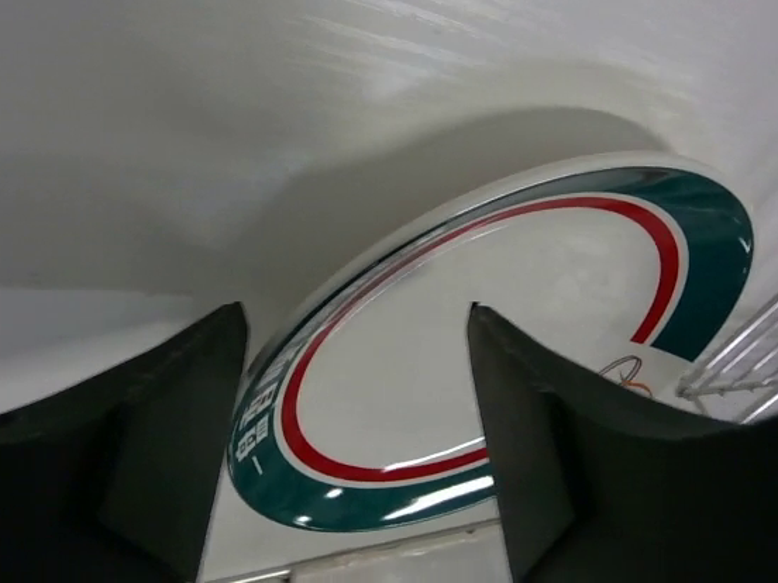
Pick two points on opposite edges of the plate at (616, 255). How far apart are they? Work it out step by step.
True size ≈ 18.8 cm
Edges: (238, 490), (729, 189)
Size in pixels = √((729 - 238)² + (490 - 189)²) = 576 px
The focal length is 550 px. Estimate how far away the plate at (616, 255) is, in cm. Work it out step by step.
Depth = focal length · true size / size in pixels = 550 · 18.8 / 576 = 18.0 cm
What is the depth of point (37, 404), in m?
0.08
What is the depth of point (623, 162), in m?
0.14
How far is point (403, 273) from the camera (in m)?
0.16
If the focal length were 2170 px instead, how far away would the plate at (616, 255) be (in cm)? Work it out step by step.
Depth = focal length · true size / size in pixels = 2170 · 18.8 / 576 = 70.8 cm
